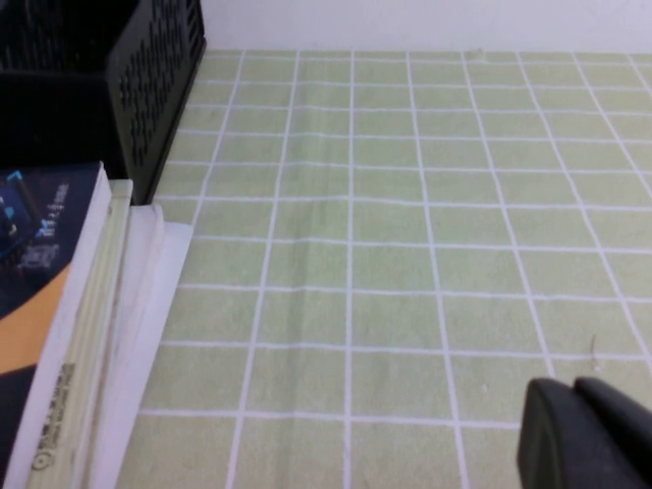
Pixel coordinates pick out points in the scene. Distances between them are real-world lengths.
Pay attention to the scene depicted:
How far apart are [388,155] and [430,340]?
0.169m

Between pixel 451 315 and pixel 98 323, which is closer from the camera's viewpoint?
pixel 98 323

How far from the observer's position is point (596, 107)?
0.485 meters

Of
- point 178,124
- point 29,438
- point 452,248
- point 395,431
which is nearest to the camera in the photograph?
point 29,438

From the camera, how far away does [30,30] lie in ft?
1.308

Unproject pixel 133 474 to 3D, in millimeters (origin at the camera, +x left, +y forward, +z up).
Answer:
(77, 260, -93)

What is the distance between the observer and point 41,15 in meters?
0.410

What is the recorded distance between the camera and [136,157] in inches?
13.82

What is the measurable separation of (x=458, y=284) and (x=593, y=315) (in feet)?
0.232

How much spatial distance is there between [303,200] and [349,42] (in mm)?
225

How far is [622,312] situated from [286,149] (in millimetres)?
241

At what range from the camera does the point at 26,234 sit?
26.3 cm

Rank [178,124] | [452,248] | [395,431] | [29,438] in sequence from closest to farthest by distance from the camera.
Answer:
[29,438], [395,431], [452,248], [178,124]

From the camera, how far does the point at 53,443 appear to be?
0.707 feet

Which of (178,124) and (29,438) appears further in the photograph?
(178,124)

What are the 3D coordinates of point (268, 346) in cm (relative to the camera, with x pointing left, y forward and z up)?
(2.5, 31.0, -4.8)

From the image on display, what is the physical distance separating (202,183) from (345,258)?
118 mm

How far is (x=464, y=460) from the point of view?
0.268 meters

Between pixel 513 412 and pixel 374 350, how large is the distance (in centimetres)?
7.1

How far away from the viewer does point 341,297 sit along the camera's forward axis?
0.335m

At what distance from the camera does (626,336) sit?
12.62 inches

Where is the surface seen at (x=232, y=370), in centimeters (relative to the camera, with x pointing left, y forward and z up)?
(4.1, 29.9, -5.8)

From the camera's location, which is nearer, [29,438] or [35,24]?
[29,438]
